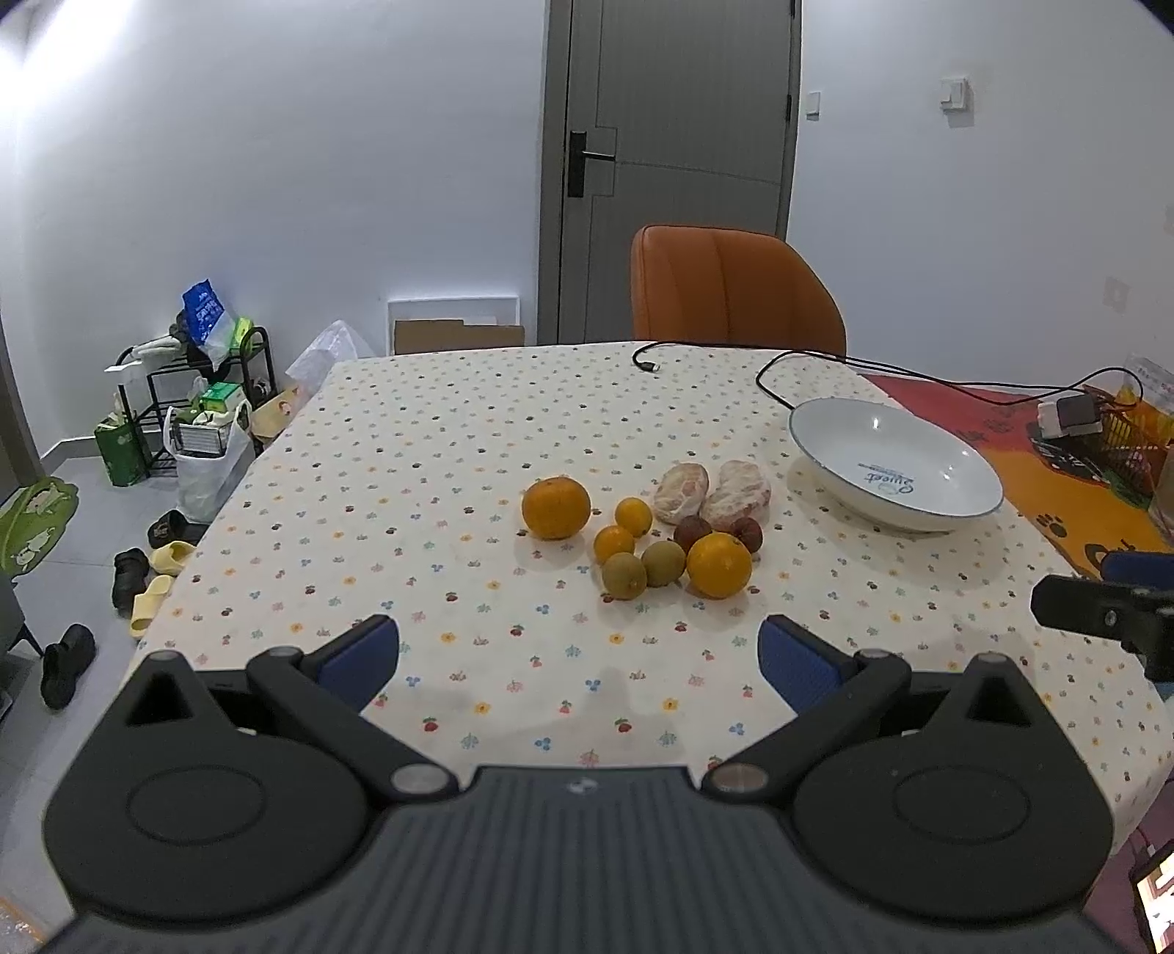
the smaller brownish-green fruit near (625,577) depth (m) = 0.302
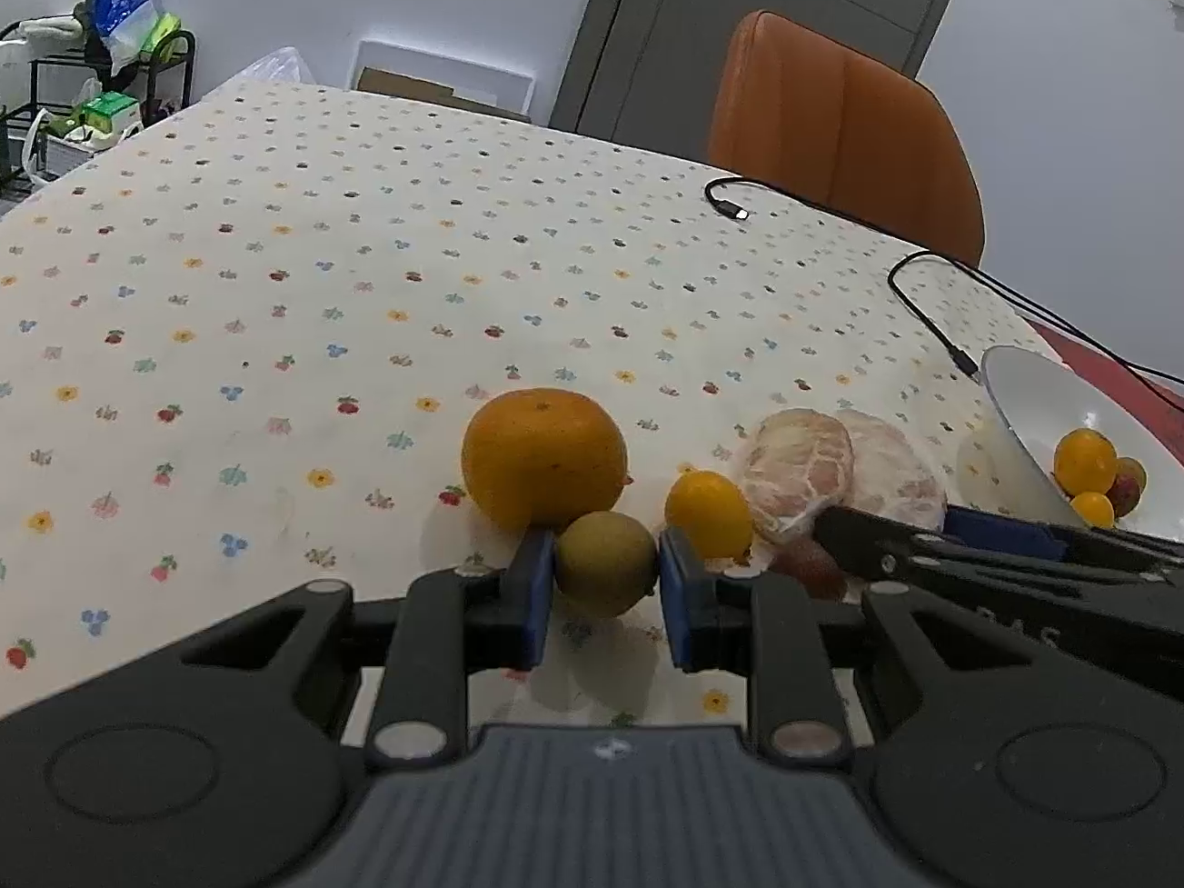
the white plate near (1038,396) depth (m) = 0.340
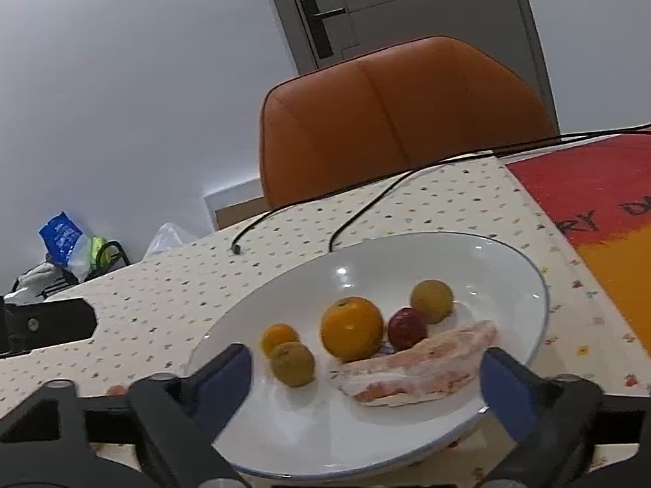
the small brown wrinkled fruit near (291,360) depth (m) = 0.264
